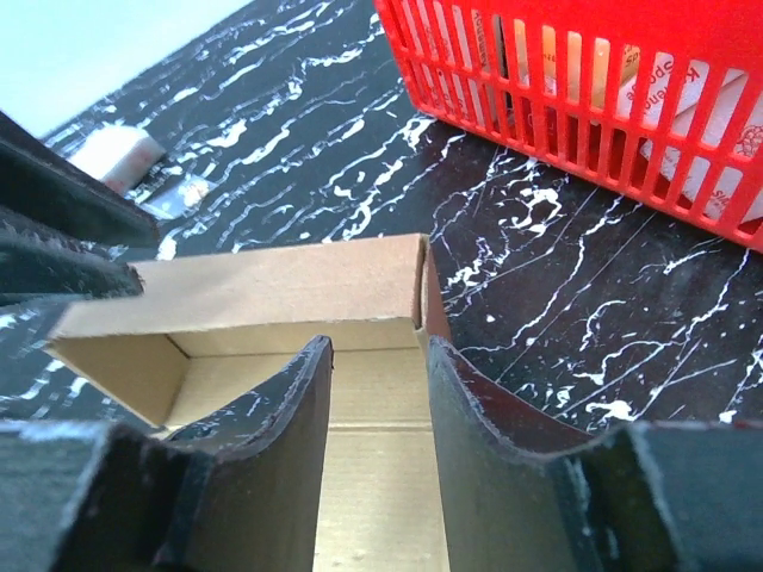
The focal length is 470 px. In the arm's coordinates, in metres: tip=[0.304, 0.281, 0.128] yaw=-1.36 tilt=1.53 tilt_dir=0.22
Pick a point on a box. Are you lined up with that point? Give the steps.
Box: at (218, 321)
Spot straight below the gripper: (436, 463)
Error right in the picture ≈ -0.074 m
Error up in the picture ≈ 0.033 m
Picture right, in the arm's axes = (cos(yaw), sin(yaw)) = (cos(-1.36), sin(-1.36)) = (0.209, -0.978)
Picture up, in the arm's axes = (-sin(yaw), cos(yaw)) = (0.978, 0.209)
Move = error right × picture right + error up × picture up = -0.074 × (0.209, -0.978) + 0.033 × (0.978, 0.209) = (0.017, 0.079) m
New position = tip + move = (0.304, 0.281) + (0.017, 0.079) = (0.321, 0.360) m
Distance to move = √(0.017² + 0.079²) = 0.081 m
Lined up (within 0.02 m)? 0.081 ≥ 0.02, so no
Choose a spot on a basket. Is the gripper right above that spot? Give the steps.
Basket: at (650, 112)
Spot straight below the gripper: (436, 463)
Error right in the picture ≈ 0.131 m
Error up in the picture ≈ 0.136 m
Picture right, in the arm's axes = (cos(yaw), sin(yaw)) = (cos(-1.36), sin(-1.36)) = (0.209, -0.978)
Picture up, in the arm's axes = (-sin(yaw), cos(yaw)) = (0.978, 0.209)
Move = error right × picture right + error up × picture up = 0.131 × (0.209, -0.978) + 0.136 × (0.978, 0.209) = (0.160, -0.100) m
New position = tip + move = (0.304, 0.281) + (0.160, -0.100) = (0.464, 0.181) m
Distance to move = √(0.160² + (-0.100)²) = 0.189 m
Lined up (within 0.02 m)? 0.189 ≥ 0.02, so no
